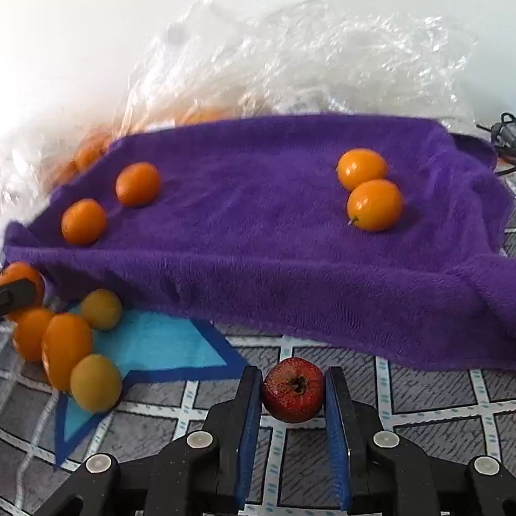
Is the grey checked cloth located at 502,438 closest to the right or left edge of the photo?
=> right
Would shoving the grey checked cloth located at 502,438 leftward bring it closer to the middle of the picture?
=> yes
